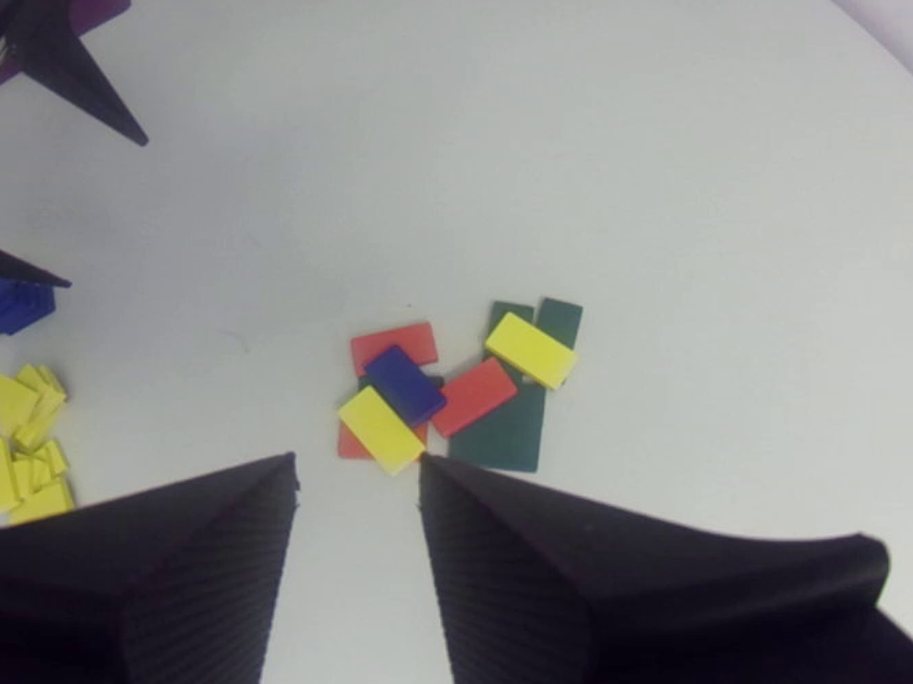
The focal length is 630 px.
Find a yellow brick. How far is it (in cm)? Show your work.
Position in the image: (520, 344)
Edges: (495, 328), (568, 374)
Span in pixels = √((568 − 495)² + (374 − 328)²) = 86 px
Actual span ≈ 4.2 cm
Depth = focal length × actual span / span in pixels = 630 × 4.2 / 86 = 30.8 cm
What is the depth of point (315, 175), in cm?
38.4
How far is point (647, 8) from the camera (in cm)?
40.7
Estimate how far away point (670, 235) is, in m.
0.320
